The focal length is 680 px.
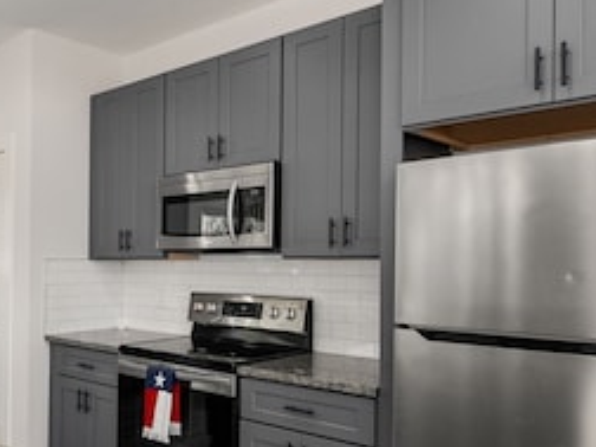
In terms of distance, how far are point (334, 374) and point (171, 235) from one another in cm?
125

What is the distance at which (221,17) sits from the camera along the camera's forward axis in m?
3.83

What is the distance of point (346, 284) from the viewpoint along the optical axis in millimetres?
3360

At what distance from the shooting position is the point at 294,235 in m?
3.19

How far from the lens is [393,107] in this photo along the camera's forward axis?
8.81 feet

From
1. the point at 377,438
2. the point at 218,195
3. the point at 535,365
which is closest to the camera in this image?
the point at 535,365

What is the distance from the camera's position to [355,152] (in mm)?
3026

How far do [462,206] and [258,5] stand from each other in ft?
6.30

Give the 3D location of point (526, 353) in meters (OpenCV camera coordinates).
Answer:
(0.61, 0.38, 2.12)

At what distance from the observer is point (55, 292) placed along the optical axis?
3781 mm

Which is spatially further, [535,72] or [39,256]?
[39,256]

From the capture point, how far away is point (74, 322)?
3.88 meters

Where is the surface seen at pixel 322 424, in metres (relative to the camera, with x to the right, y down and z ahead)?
(0.08, 0.79, 2.71)

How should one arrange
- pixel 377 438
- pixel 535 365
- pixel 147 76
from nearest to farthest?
pixel 535 365 < pixel 377 438 < pixel 147 76

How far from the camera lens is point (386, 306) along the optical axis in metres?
2.63

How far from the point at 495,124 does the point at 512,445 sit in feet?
3.87

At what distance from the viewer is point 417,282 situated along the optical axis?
234 cm

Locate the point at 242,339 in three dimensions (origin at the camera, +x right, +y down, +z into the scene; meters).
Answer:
(-0.30, 0.61, 3.55)

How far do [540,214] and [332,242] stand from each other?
106cm

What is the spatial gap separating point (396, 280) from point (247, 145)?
4.20 ft

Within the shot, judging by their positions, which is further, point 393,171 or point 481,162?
point 393,171

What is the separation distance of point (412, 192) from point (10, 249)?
2371mm

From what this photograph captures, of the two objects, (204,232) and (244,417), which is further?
(204,232)
